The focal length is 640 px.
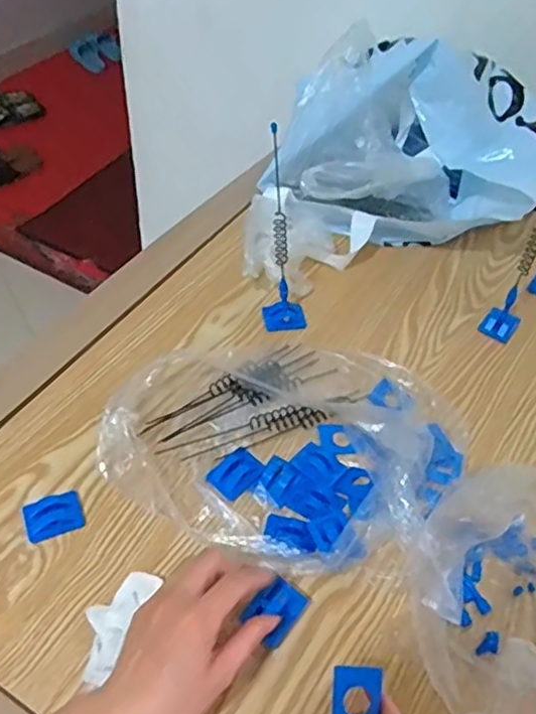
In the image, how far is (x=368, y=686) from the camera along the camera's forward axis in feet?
1.30

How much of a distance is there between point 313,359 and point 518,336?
0.768ft

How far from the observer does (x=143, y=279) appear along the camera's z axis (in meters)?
0.74

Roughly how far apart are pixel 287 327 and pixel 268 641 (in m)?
0.32

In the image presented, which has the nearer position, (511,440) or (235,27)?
(511,440)

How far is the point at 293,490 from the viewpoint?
0.56 meters

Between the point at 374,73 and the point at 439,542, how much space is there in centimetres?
55.7

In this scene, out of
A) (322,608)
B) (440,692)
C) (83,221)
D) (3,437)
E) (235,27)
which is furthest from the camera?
(83,221)

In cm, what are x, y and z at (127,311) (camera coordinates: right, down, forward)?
(-15.2, -4.9, 70.1)

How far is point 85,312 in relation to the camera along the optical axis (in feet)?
2.32

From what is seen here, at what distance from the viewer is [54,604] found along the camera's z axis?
0.48m

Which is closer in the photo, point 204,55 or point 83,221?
point 204,55

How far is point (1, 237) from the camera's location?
77.03 inches

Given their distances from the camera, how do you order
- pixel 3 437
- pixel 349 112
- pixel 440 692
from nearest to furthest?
pixel 440 692
pixel 3 437
pixel 349 112

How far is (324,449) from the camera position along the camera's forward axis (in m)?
0.59

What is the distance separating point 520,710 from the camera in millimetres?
436

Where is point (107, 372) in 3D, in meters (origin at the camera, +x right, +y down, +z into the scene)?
(-0.161, 0.015, 0.645)

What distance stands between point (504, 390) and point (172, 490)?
0.35m

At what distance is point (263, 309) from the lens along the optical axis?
2.305 feet

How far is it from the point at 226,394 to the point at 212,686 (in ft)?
0.91

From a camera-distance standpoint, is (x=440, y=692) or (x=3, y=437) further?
(x=3, y=437)

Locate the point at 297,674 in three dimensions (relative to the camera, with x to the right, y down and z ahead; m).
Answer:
(0.022, 0.232, 0.463)

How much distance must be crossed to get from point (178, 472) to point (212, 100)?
3.017ft
